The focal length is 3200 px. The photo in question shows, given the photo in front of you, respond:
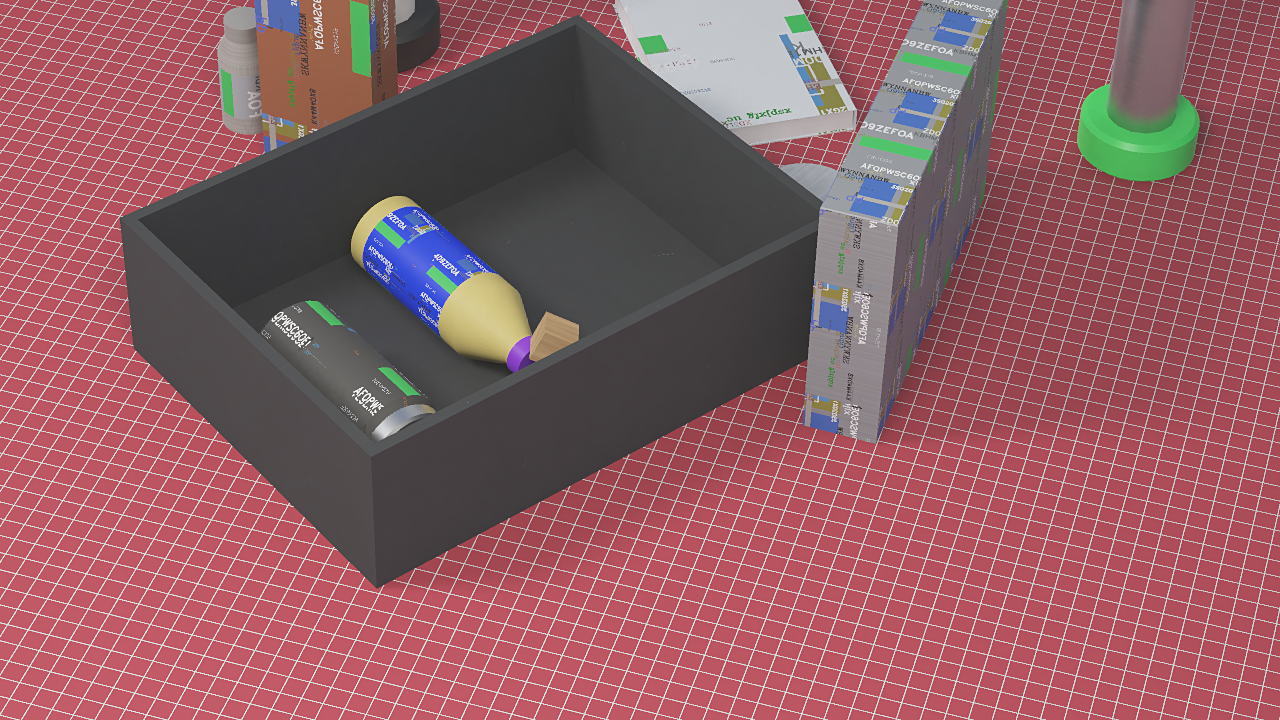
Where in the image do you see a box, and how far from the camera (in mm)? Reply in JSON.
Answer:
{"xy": [901, 214], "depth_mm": 2104}

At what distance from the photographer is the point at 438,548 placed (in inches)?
83.85

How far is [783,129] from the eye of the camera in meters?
2.476

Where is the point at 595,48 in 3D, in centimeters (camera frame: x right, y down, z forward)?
(-3.3, -23.1, 237.6)

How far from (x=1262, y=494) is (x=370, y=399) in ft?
2.017

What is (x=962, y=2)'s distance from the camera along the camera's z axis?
2.285 metres

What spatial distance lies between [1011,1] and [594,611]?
2.545ft

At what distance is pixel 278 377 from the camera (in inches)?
82.52

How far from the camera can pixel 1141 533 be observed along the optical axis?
2.167 meters

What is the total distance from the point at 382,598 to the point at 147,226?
321mm

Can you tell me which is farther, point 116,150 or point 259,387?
point 116,150

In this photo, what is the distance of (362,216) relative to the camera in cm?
234.8

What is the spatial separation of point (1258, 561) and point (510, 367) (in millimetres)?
528

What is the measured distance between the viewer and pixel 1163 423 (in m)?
2.250

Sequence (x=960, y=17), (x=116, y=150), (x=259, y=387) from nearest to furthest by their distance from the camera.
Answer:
(x=259, y=387), (x=960, y=17), (x=116, y=150)

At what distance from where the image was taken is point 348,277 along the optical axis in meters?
2.341

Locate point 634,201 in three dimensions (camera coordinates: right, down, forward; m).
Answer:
(-0.004, -0.120, 2.415)

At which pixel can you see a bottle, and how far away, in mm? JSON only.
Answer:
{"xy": [443, 283], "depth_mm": 2253}

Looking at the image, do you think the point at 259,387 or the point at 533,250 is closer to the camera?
the point at 259,387
